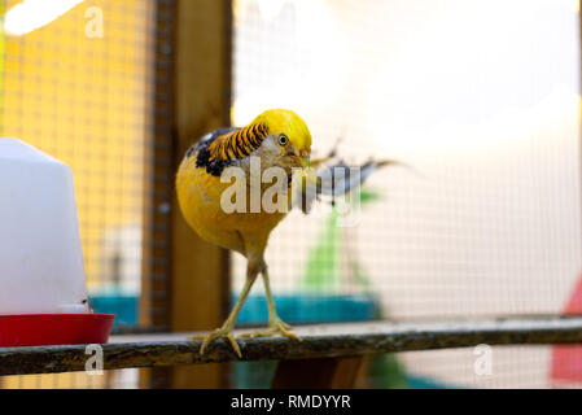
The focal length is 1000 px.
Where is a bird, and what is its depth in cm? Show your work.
Position in the image: (248, 223)
Edge pixels: (201, 353), (271, 109)
Size in the image = √((271 - 201)² + (353 - 109)²) = 254 px
Physical size ≈ 28.0 cm
Distance = focal length × physical size / size in the image = 1000 × 28.0 / 254 = 110.2 cm
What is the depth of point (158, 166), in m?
1.62
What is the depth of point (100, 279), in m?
1.68
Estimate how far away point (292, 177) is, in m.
1.06
